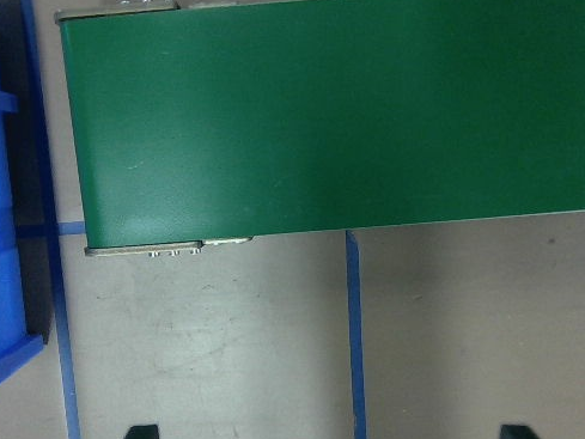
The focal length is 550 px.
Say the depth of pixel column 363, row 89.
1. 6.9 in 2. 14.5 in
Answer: 2
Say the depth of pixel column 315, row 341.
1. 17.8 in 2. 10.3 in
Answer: 1
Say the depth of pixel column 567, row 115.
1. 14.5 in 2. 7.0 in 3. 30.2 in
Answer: 1
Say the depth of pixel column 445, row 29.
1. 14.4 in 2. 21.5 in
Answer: 1
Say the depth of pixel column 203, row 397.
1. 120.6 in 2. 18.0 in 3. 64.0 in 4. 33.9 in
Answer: 2
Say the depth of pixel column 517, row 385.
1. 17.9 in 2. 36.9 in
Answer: 1
